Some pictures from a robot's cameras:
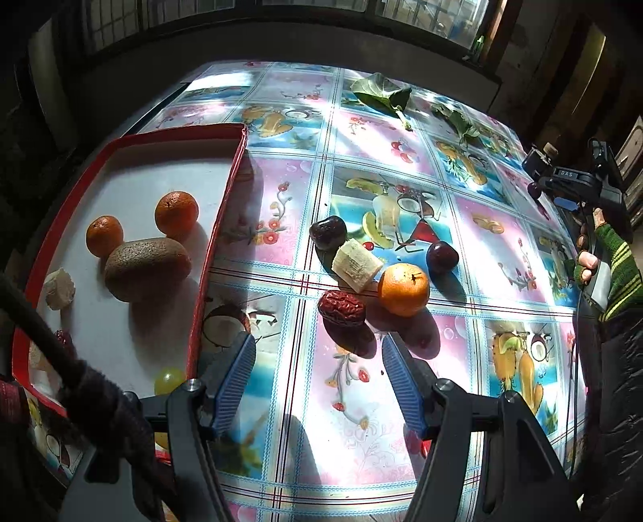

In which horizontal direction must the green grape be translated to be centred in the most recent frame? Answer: Right.
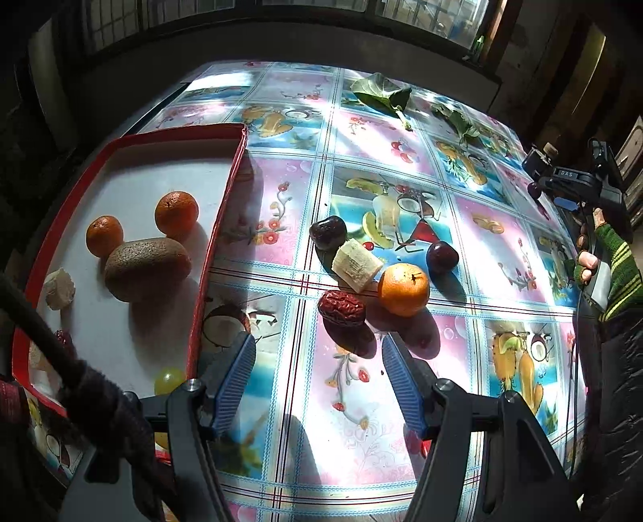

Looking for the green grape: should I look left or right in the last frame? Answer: Left.
